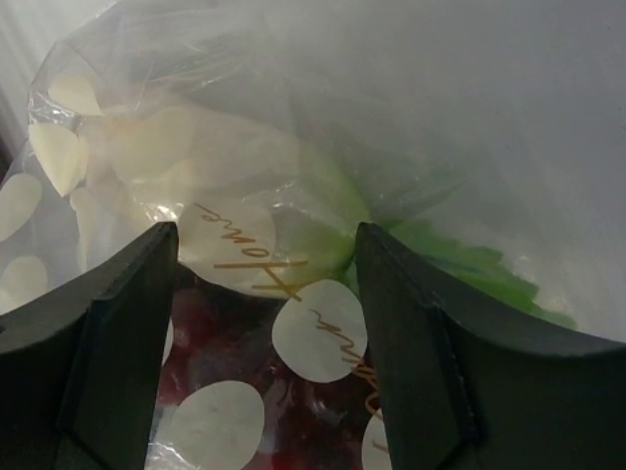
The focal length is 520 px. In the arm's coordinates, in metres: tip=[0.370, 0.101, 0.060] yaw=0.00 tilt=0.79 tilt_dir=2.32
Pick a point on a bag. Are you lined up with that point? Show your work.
Bag: at (219, 427)
Spot straight below the gripper: (264, 233)
Gap right in the picture ≈ 0.006 m (measured in the arm's xy plane; from this camera angle, the point appears left of the landing spot)
Gap up in the picture ≈ -0.043 m
Picture right, in the arm's axes = (cos(yaw), sin(yaw)) = (cos(0.00), sin(0.00)) = (1.000, 0.000)
Picture up, in the arm's axes = (-sin(yaw), cos(yaw)) = (0.000, 1.000)
Move = gap right × picture right + gap up × picture up = 0.006 × (1.000, 0.000) + (-0.043) × (0.000, 1.000) = (0.006, -0.043) m
New position = tip + move = (0.370, 0.101) + (0.006, -0.043) = (0.376, 0.058) m
Distance to move = √(0.006² + (-0.043)²) = 0.043 m
Lined up (within 0.02 m)? 0.043 ≥ 0.02, so no
